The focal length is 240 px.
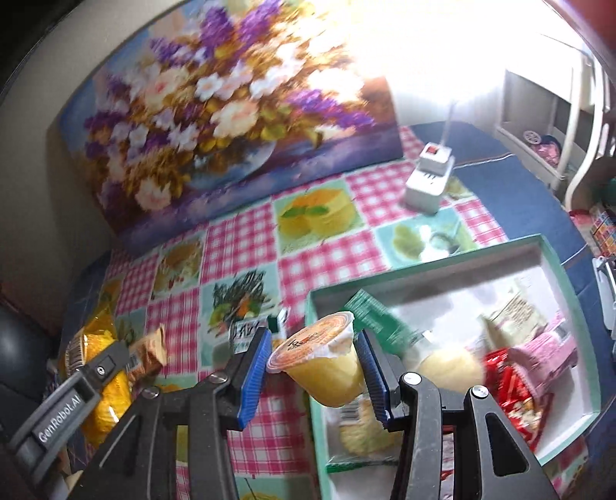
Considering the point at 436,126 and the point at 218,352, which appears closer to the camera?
the point at 218,352

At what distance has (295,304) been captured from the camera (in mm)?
256

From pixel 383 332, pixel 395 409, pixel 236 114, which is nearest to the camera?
pixel 395 409

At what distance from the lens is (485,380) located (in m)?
0.140

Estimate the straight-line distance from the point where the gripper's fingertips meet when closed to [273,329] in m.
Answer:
0.096

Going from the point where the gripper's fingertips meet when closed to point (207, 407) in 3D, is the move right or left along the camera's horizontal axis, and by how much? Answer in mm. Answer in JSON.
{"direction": "left", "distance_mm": 32}

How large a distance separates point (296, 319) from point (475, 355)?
0.608ft

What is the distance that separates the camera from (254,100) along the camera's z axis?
269mm

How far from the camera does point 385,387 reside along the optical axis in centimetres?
6.9

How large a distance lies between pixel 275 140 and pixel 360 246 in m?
0.205

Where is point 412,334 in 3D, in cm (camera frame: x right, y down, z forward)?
(8.3, 5.2, 17.8)

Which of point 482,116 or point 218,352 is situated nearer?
point 218,352

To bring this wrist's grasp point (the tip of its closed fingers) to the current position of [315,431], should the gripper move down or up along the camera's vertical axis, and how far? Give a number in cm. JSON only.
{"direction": "down", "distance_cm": 8.9}

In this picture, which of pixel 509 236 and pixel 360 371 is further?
pixel 509 236

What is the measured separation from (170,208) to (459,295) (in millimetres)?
456

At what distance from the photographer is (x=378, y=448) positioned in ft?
0.452

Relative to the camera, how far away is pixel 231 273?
30.5 centimetres

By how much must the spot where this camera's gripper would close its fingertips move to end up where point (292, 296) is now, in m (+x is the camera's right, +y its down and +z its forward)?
(-0.024, -0.008, 0.133)

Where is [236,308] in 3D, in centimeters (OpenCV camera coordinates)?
(-9.2, 4.6, 27.4)

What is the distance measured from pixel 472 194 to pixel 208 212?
0.426 m

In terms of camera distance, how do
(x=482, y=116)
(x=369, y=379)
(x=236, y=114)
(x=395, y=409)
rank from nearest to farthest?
(x=395, y=409)
(x=369, y=379)
(x=236, y=114)
(x=482, y=116)

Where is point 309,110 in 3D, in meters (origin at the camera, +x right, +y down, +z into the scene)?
(-0.004, -0.233, 0.288)

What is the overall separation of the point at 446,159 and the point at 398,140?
0.108 meters

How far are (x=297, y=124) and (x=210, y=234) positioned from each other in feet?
0.738

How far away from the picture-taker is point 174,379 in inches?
9.49

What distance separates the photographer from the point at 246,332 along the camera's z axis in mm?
223

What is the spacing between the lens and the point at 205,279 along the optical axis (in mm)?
315
